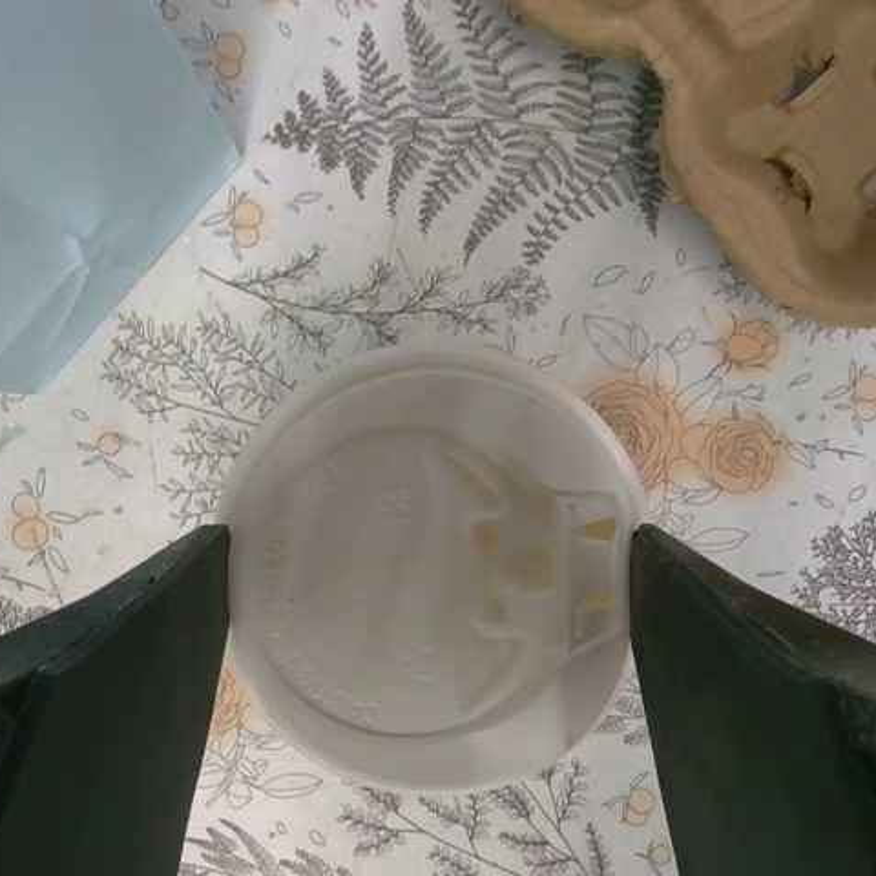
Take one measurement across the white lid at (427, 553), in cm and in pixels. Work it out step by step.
True size ~ 7.8 cm
Opposite edges: (397, 784), (454, 350)
Apparent size = sqrt((454 - 397)**2 + (784 - 350)**2) = 438 px
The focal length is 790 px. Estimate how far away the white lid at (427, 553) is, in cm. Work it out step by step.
Distance = focal length * true size / apparent size = 790 * 7.8 / 438 = 14.1 cm
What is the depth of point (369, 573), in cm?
14.0
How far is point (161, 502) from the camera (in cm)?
27.6
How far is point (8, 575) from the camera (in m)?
0.275
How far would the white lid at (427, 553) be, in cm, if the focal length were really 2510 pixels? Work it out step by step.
Distance = focal length * true size / apparent size = 2510 * 7.8 / 438 = 44.7 cm
